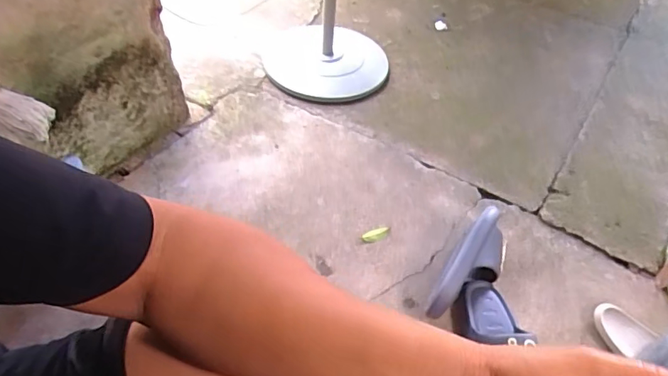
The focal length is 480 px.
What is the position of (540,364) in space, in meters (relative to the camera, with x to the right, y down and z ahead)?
(0.118, 0.101, 0.277)

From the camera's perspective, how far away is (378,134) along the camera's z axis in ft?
4.413

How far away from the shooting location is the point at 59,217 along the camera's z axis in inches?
11.30

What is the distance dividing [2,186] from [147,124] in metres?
0.967

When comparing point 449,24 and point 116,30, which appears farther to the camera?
point 449,24

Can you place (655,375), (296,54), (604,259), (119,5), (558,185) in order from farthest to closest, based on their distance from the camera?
(296,54) → (558,185) → (604,259) → (119,5) → (655,375)

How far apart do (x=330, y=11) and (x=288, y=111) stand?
1.117 feet

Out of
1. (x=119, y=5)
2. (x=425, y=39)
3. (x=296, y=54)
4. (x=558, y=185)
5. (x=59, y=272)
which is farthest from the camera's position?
(x=425, y=39)

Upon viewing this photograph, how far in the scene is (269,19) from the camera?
5.197 feet

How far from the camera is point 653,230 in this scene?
3.869ft

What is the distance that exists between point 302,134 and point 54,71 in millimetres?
601

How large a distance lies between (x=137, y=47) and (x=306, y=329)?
3.058ft

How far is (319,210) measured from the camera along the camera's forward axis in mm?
1139

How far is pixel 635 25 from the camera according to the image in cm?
179.7

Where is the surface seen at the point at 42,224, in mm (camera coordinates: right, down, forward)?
(-169, 21, 282)

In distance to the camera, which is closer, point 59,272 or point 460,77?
point 59,272

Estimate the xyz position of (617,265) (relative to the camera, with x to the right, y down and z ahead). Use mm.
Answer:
(658, 178, 1125)

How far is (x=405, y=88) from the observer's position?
150.2cm

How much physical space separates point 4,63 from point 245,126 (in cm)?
60.4

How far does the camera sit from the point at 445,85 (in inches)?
59.09

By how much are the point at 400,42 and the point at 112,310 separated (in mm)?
1489

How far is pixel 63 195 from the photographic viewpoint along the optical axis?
0.291 meters

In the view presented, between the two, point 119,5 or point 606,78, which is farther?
point 606,78
